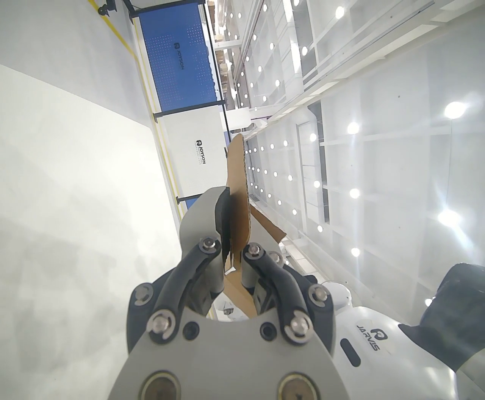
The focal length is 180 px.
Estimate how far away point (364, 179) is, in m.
4.272
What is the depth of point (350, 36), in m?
3.260
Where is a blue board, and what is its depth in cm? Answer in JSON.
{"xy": [177, 52], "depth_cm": 273.0}
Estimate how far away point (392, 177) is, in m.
3.669
